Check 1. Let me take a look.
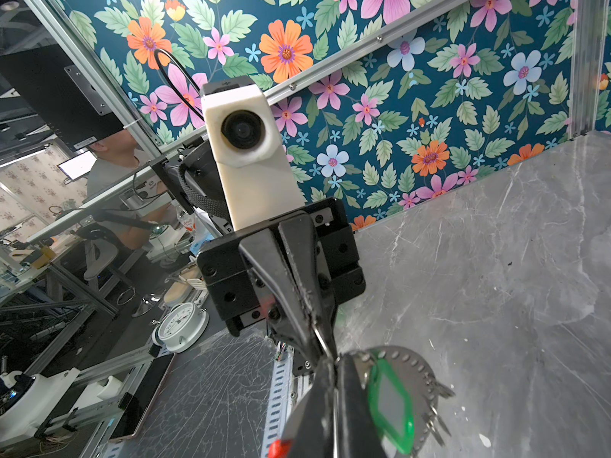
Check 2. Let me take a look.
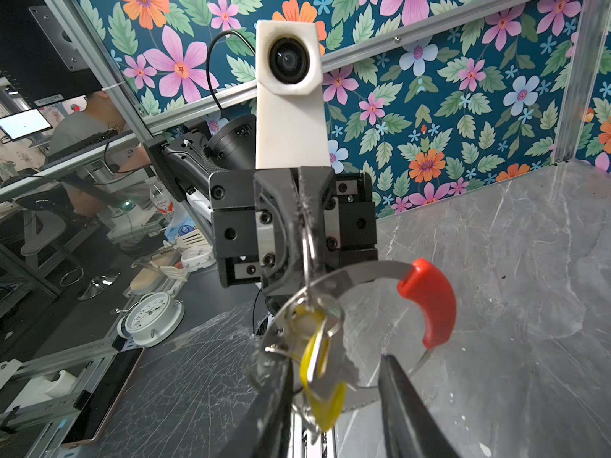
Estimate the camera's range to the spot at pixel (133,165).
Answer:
0.747 m
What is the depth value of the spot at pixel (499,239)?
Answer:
0.508 m
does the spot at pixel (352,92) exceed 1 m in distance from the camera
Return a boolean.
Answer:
False
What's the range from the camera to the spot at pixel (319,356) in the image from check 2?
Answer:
0.092 m
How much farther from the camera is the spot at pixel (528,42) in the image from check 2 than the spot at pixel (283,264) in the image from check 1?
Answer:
0.387 m
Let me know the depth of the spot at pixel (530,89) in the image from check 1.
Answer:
0.573 m
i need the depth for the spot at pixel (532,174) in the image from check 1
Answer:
0.545 m
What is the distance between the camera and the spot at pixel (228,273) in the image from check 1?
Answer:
0.162 m
